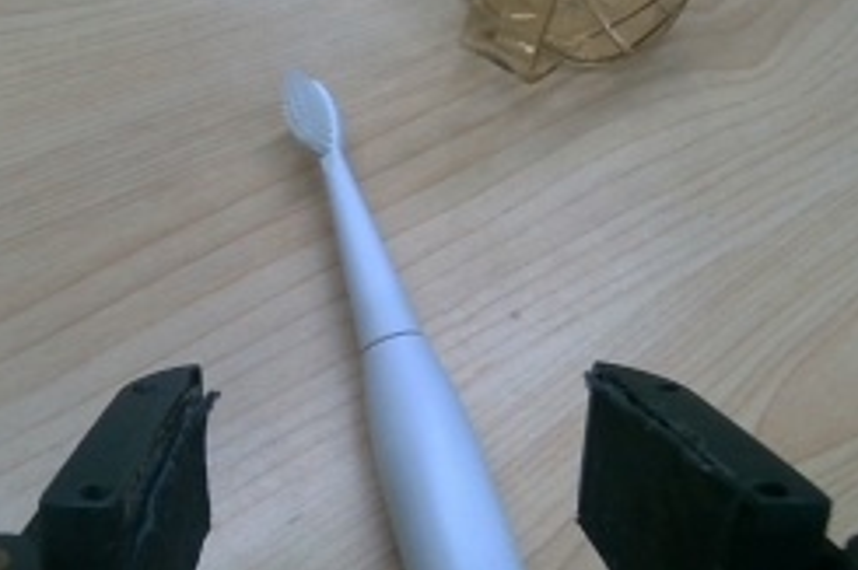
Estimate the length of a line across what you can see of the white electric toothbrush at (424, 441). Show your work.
Actual size ≈ 2.3 cm
Opposite edges: (375, 458), (472, 426)
Size in pixels = √((472 − 375)² + (458 − 426)²) = 102 px
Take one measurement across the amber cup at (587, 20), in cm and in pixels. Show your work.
Actual size ≈ 6.1 cm
Opposite edges: (467, 20), (670, 20)
Size in pixels = 670 − 467 = 203 px
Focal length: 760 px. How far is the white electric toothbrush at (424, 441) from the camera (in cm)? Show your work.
Depth = focal length × actual size ÷ size in pixels = 760 × 2.3 ÷ 102 = 17.1 cm
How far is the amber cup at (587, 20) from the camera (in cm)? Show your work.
Depth = focal length × actual size ÷ size in pixels = 760 × 6.1 ÷ 203 = 22.8 cm
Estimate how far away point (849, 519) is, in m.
0.188
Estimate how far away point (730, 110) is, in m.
0.234
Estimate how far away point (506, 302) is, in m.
0.204
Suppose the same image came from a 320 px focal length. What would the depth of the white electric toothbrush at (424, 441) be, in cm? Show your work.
Depth = focal length × actual size ÷ size in pixels = 320 × 2.3 ÷ 102 = 7.2 cm
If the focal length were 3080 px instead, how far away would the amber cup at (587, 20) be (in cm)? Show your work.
Depth = focal length × actual size ÷ size in pixels = 3080 × 6.1 ÷ 203 = 92.6 cm
